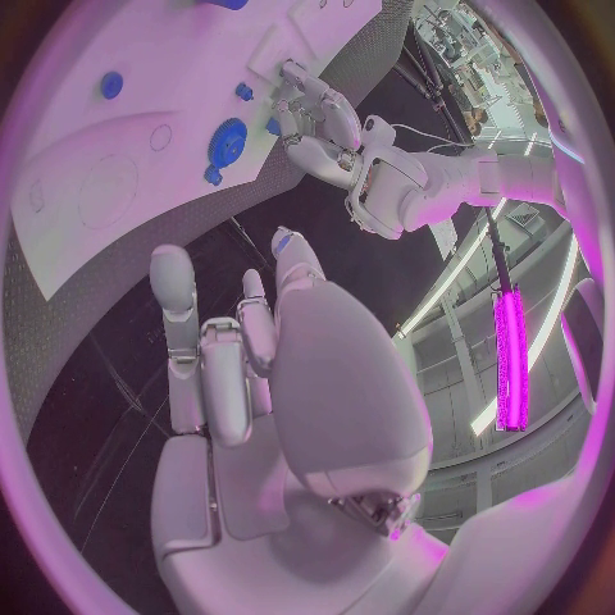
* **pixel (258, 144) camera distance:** 25 cm
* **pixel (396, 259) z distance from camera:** 101 cm
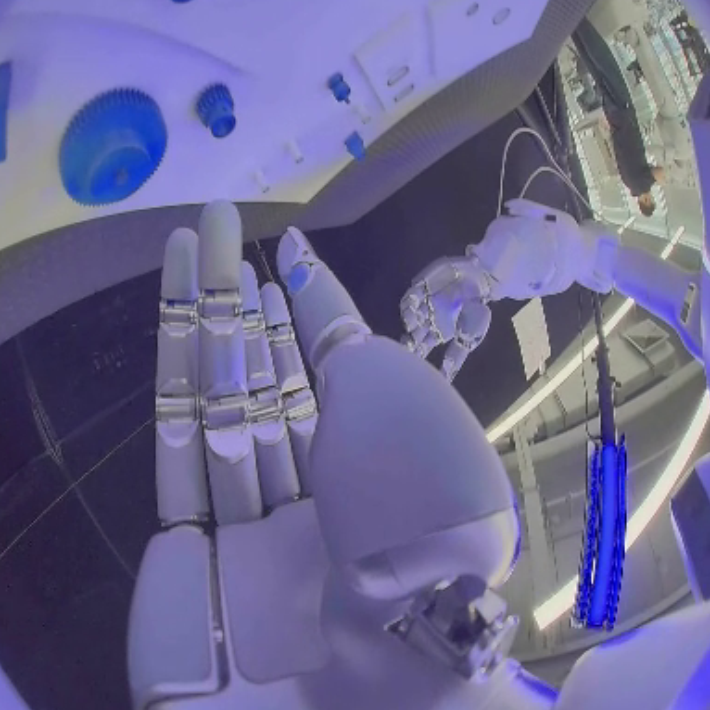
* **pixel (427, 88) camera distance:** 22 cm
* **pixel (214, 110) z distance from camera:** 10 cm
